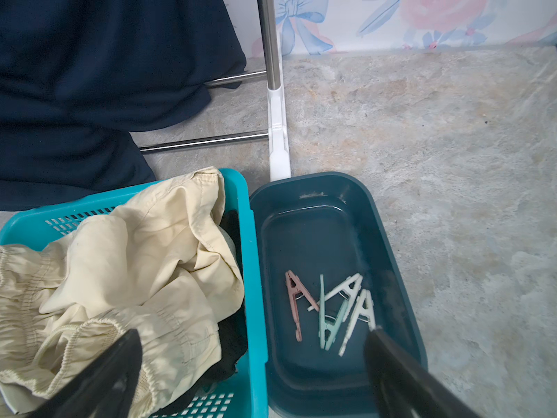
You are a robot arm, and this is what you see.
Work out how far left or right the teal basket at (239, 399) is from the claw. I need it in cm. Answer in a sentence.
=> It comes to 2.2 cm to the left.
Tell me how much farther the gripper must advance to line up with the dark tray at (320, 230). I need it in cm. Tell me briefly.
=> Approximately 23.7 cm.
Where's the dark tray at (320, 230) relative to the claw, left or right? Tell me briefly.
=> Should be right.
Is the orange clothespin at (295, 288) inside 30 cm of the manipulator's finger tips? Yes or no?
=> Yes
How far forward is the teal basket at (239, 399), measured from the fingertips along where the gripper points, in cm? Tell me briefly.
=> Approx. 7.8 cm.
Please tell me how far I should go up or down in the gripper's own frame to center on the teal basket at (239, 399). I need it in cm. Tell me briefly.
=> 19.8 cm down in the tool frame.
